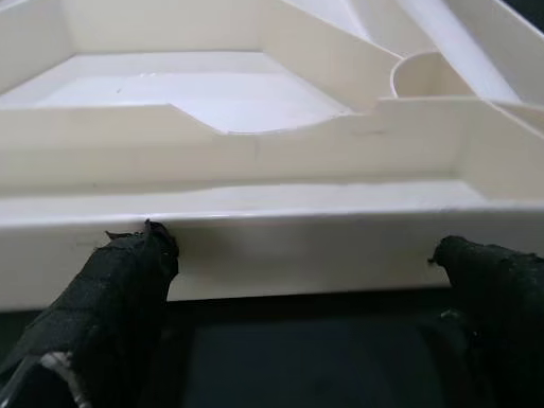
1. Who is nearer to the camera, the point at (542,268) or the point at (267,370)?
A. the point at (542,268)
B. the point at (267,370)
A
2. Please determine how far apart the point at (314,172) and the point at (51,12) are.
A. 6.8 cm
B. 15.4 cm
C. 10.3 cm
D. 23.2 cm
B
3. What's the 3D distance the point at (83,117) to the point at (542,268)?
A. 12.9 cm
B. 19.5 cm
A
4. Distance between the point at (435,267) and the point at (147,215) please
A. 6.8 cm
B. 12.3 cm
A
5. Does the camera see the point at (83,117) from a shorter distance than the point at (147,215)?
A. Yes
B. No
B
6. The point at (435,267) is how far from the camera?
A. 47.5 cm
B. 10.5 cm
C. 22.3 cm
B
